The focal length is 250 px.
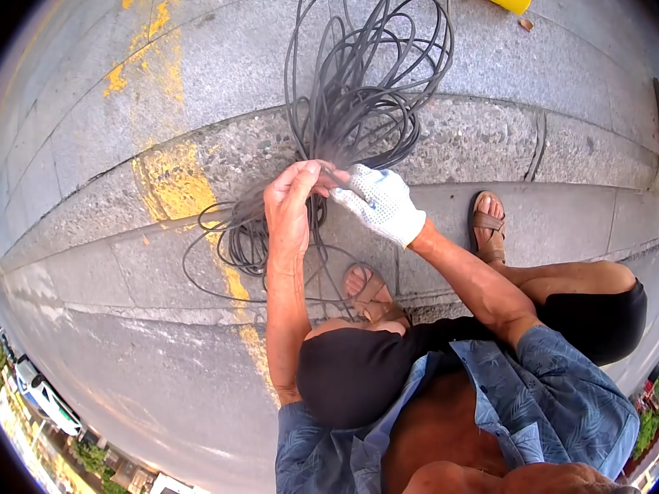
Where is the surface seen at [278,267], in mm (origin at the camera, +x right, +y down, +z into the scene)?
(-69, 28, 342)

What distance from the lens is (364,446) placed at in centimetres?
20.1

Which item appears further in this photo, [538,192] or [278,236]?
[538,192]

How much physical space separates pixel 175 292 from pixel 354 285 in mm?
602

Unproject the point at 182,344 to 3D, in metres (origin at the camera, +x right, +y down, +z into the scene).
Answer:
(-0.598, 0.390, 0.840)

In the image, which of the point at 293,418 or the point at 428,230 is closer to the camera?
the point at 293,418

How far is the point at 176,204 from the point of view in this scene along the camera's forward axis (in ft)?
1.914

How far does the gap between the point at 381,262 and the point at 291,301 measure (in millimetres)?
343

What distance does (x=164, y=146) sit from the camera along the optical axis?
483mm

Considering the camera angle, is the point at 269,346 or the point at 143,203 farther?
the point at 143,203

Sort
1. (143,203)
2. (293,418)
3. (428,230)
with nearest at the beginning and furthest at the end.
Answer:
1. (293,418)
2. (428,230)
3. (143,203)

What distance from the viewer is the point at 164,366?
36.82 inches

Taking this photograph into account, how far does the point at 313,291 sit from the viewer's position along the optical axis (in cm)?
68.5

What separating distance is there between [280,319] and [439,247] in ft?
0.869

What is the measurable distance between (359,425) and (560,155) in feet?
2.520

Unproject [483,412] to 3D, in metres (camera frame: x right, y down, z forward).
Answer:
(0.136, 0.152, 0.161)

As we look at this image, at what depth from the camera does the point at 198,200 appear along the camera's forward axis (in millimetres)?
576

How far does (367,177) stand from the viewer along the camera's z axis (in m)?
0.353

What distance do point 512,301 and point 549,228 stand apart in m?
0.530

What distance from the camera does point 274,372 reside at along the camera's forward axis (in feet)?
1.218

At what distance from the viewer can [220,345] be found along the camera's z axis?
0.809 m

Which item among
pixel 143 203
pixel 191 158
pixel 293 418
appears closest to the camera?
pixel 293 418

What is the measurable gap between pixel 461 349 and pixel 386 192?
0.842 feet
